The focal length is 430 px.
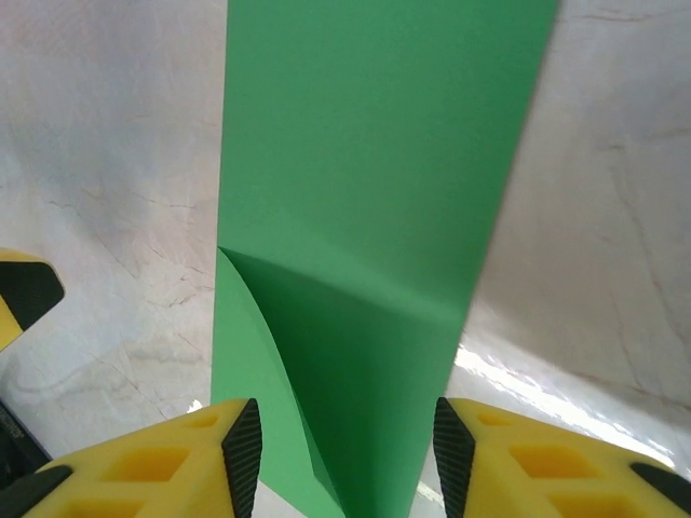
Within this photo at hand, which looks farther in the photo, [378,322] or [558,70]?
[378,322]

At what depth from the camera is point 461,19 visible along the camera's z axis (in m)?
0.098

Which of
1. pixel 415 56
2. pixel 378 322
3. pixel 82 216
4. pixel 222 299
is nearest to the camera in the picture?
pixel 415 56

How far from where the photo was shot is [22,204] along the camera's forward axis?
260 mm

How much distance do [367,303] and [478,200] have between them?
46 millimetres

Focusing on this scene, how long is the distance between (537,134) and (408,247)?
4.3cm

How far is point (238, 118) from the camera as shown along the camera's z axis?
14.4 centimetres

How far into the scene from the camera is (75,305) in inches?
9.87

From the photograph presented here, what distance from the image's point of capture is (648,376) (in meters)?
0.093

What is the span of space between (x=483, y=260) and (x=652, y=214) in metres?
0.036

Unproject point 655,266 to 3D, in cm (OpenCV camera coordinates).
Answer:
(6.6, 0.1, 8.8)

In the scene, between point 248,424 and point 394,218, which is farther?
point 394,218

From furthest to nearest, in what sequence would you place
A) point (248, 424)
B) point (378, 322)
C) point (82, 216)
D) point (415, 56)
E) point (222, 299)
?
1. point (82, 216)
2. point (222, 299)
3. point (378, 322)
4. point (415, 56)
5. point (248, 424)

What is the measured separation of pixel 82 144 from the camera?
0.670 ft

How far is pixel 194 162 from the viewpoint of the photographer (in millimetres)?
161

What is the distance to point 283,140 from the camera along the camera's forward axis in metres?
0.135

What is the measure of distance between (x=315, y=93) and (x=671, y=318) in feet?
0.343

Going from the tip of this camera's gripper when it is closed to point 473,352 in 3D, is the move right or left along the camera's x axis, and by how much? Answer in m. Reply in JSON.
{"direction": "right", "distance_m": 0.035}

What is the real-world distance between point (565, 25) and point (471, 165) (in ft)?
0.111

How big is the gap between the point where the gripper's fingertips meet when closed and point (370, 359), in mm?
43

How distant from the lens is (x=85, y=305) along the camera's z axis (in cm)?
24.3

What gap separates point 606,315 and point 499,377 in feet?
0.102

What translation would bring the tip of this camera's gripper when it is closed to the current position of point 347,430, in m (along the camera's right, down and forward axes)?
(0.001, 0.024, 0.056)

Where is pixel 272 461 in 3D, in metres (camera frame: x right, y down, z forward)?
(-0.028, 0.084, 0.177)

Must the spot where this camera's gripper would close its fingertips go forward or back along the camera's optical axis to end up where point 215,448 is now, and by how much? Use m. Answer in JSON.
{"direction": "back", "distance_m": 0.024}

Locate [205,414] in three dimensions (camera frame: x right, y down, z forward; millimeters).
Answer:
(-26, 30, 82)

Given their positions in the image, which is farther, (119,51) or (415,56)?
(119,51)
